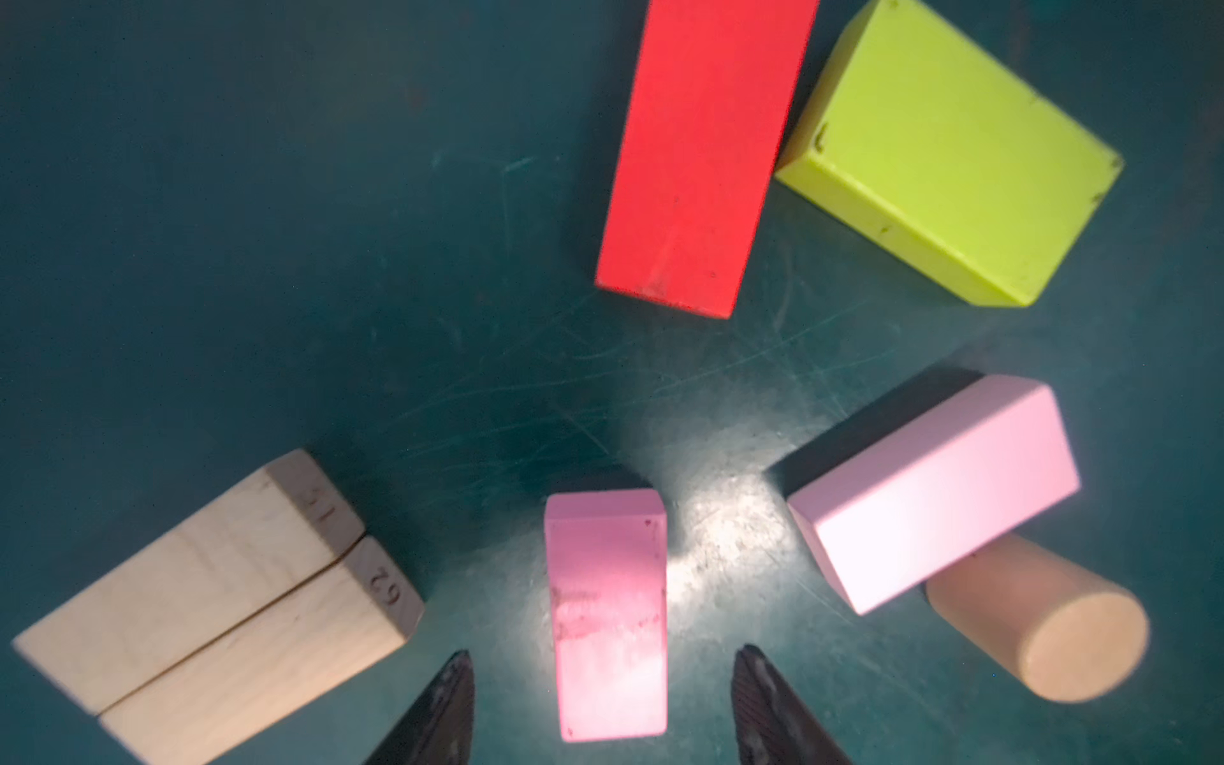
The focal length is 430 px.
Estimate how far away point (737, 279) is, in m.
0.088
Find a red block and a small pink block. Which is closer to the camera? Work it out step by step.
Red block: pixel (720, 57), depth ≈ 7.9 cm
Small pink block: pixel (954, 479), depth ≈ 10.1 cm
Comparison: 7.9 < 10.1
Closer to the camera: red block
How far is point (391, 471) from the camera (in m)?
0.110
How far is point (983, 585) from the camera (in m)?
0.111
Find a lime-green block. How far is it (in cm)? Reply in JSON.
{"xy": [928, 150], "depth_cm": 8.6}
